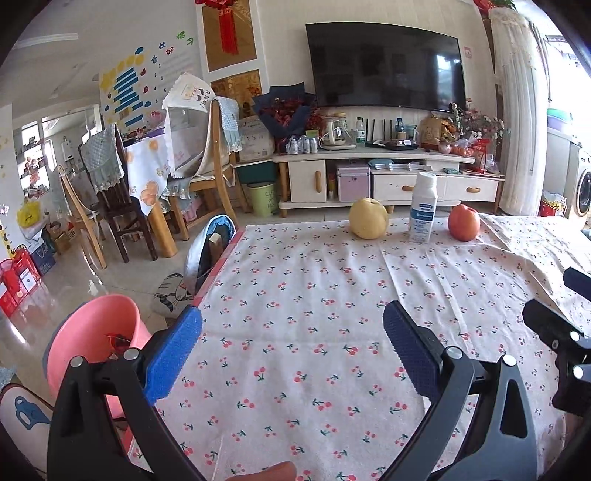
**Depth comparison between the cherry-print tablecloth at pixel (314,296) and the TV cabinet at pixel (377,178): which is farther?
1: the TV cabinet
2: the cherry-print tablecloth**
1

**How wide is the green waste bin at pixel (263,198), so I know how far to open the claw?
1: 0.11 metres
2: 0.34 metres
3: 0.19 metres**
3

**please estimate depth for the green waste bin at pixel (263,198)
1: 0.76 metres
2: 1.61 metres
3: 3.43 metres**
2

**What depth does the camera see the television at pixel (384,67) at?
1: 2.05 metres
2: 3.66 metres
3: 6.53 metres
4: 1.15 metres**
4

